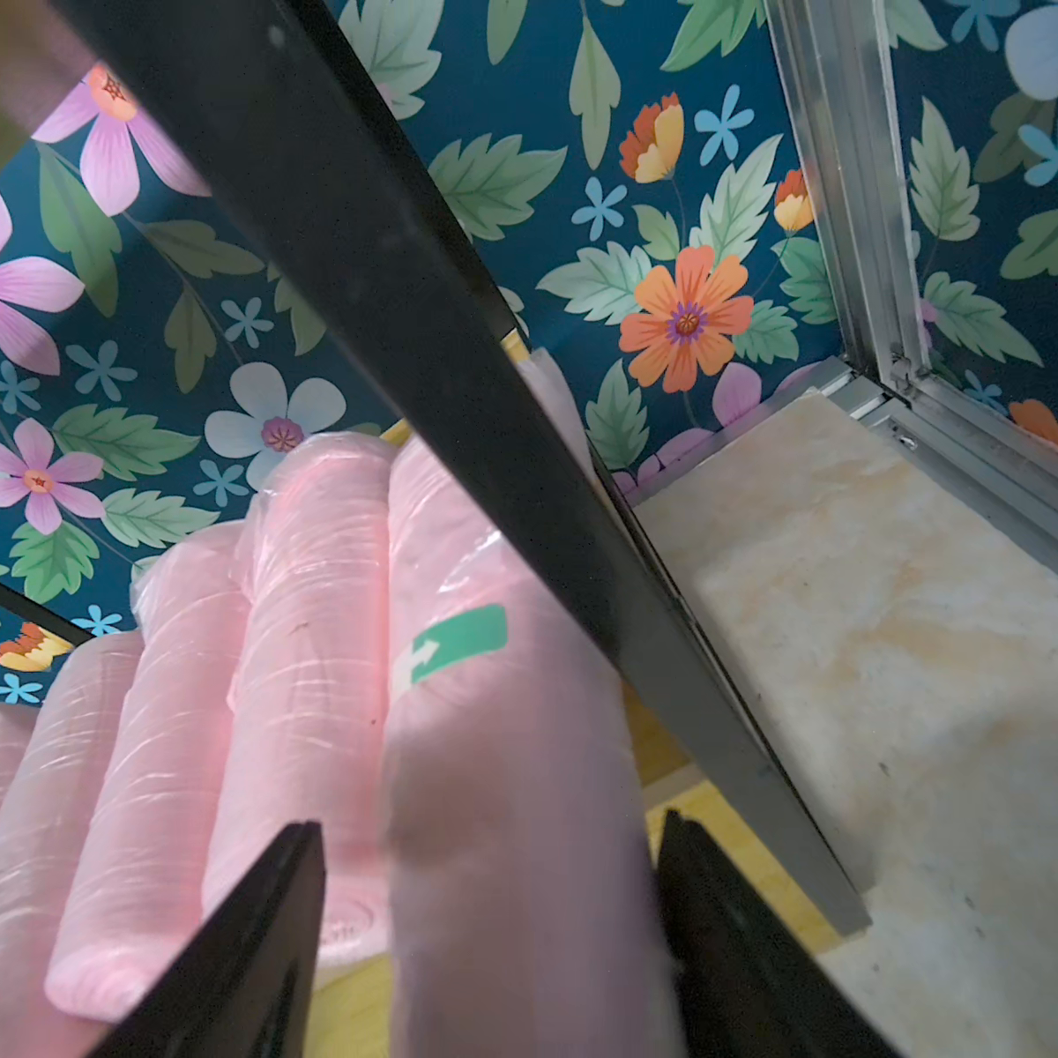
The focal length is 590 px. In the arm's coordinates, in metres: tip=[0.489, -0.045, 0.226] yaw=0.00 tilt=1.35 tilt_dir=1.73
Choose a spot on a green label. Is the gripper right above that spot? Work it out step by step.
Green label: pixel (455, 640)
Where the gripper would land: (503, 857)
Gap right in the picture ≈ 0.003 m
Gap up in the picture ≈ 0.027 m
Picture right, in the arm's axes = (cos(yaw), sin(yaw)) = (cos(0.00), sin(0.00)) = (1.000, 0.000)
Picture up, in the arm's axes = (-sin(yaw), cos(yaw)) = (0.000, 1.000)
Move = gap right * picture right + gap up * picture up = 0.003 * (1.000, 0.000) + 0.027 * (0.000, 1.000) = (0.003, 0.027) m
Target = tip + move = (0.489, -0.045) + (0.003, 0.027) = (0.492, -0.018) m
Length of the move = sqrt(0.003^2 + 0.027^2) = 0.027 m
Lined up (within 0.02 m)? 0.027 >= 0.02, so no
